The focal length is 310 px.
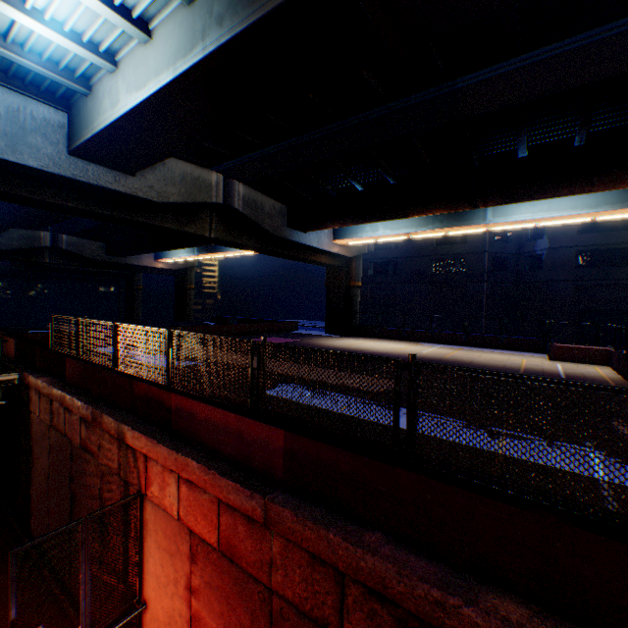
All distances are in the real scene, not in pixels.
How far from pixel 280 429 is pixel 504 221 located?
18291 mm

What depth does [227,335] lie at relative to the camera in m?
25.6

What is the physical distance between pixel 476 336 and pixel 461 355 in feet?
17.8

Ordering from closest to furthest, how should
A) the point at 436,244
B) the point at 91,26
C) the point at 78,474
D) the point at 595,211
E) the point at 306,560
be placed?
the point at 306,560
the point at 91,26
the point at 78,474
the point at 595,211
the point at 436,244

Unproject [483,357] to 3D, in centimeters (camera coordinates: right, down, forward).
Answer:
(973, 251, 1805)

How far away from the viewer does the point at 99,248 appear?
34.2 metres

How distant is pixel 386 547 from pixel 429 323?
3388 cm

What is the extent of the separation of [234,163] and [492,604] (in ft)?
62.5

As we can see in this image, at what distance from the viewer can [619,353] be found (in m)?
13.5

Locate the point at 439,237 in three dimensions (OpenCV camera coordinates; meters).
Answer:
(14.04, -8.54, 35.25)

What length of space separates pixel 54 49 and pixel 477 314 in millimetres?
34505

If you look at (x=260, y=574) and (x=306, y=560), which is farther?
(x=260, y=574)

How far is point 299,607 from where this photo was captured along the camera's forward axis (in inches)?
170

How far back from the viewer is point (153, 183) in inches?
506

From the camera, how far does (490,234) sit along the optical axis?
1257 inches

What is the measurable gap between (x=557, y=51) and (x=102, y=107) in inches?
522

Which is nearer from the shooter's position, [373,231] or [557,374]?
[557,374]

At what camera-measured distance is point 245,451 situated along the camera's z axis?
5.20 meters

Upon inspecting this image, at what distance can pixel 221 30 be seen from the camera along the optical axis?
5.95 m

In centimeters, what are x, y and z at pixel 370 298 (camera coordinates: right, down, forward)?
(712, -192, 3962)

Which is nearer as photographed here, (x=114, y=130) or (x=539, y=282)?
(x=114, y=130)

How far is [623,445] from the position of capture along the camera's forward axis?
6.62 metres

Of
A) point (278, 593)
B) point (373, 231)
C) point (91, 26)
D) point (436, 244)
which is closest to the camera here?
point (278, 593)
